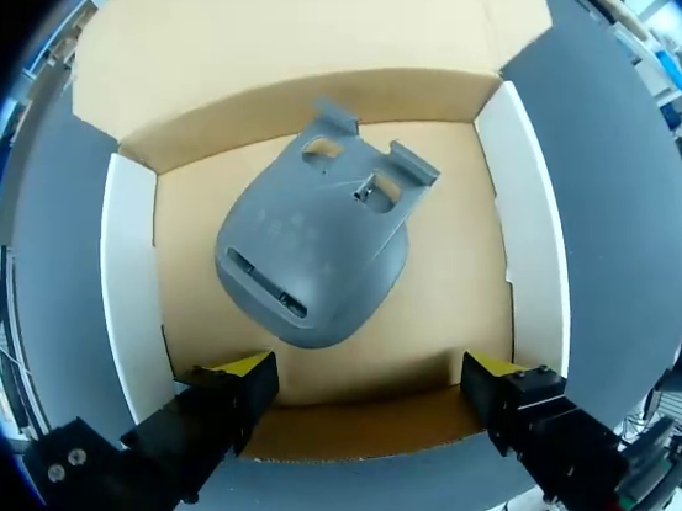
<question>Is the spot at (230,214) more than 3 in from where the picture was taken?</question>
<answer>yes</answer>
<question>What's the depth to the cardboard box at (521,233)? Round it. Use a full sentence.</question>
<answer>The camera sees the cardboard box at (521,233) at a depth of 4 in.</answer>
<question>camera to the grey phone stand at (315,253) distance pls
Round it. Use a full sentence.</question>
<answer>The grey phone stand at (315,253) lies at roughly 4 in from the camera.</answer>
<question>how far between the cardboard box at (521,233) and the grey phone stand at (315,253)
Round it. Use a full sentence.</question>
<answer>The grey phone stand at (315,253) lies at a distance from the cardboard box at (521,233) of about 4 in.</answer>
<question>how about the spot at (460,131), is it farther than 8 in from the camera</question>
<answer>no</answer>
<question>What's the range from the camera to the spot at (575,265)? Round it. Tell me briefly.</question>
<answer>The spot at (575,265) sits 4 in from the camera.</answer>
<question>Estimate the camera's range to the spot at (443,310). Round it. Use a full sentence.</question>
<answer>Looking through the camera, the spot at (443,310) is about 5 in away.</answer>
